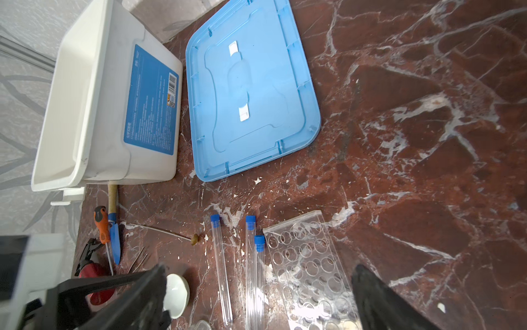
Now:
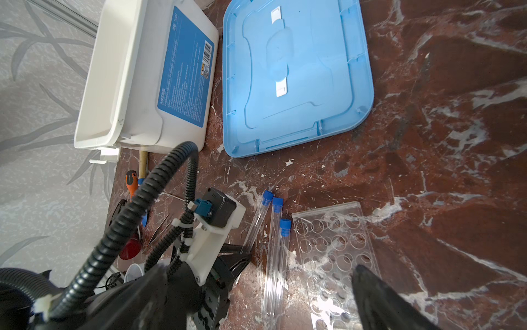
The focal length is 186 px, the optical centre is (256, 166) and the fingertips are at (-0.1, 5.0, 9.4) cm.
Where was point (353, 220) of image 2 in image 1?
[317, 227]
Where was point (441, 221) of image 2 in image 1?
[385, 218]
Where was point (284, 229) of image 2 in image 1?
[258, 245]
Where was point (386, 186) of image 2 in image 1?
[340, 193]
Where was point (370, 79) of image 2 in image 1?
[316, 102]
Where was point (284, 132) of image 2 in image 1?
[250, 153]
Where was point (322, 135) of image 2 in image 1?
[283, 153]
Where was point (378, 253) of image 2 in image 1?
[341, 254]
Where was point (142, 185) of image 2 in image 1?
[113, 221]
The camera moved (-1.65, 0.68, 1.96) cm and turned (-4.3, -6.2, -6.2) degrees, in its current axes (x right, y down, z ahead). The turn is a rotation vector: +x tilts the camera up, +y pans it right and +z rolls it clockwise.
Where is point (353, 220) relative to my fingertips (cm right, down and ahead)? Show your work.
Match in image 1: (317, 227)
Lens distortion: small
Corrected for the turn = (317, 227) rotated by (4.3, 6.2, 6.2) degrees = (332, 221)
Disparity in x = 332 - 353 = -21 px
Pixels from centre = 332 - 256 = 76 px
Depth = (focal length * move right - pixels from centre * move ahead) / disparity = (186 * (-1.65) - 76 * 1.96) / (-21) = (-306.9 - 148.96) / (-21) = -455.86 / (-21) = 21.7 cm
Right of the camera: about 11.3 cm
Down from the camera: about 6.0 cm
From the fingertips = (right, down, depth) - fingertips = (11.3, 6.0, 21.7) - (-0.1, 5.0, 9.4) = (11.4, 1.0, 12.3) cm
Would the fingertips close on that exact spot? no
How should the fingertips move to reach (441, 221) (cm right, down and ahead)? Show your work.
Match in image 1: (385, 218)
Lens distortion: small
Corrected for the turn = (385, 218) rotated by (4.3, 6.2, 6.2) degrees = (408, 222)
Disparity in x = 408 - 441 = -33 px
Pixels from centre = 408 - 256 = 152 px
Depth = (focal length * move right - pixels from centre * move ahead) / disparity = (186 * (-1.65) - 152 * 1.96) / (-33) = (-306.9 - 297.92) / (-33) = -604.82 / (-33) = 18.3 cm
Right of the camera: about 18.3 cm
Down from the camera: about 5.1 cm
From the fingertips = (right, down, depth) - fingertips = (18.3, 5.1, 18.3) - (-0.1, 5.0, 9.4) = (18.4, 0.1, 8.9) cm
Would the fingertips close on that exact spot? no
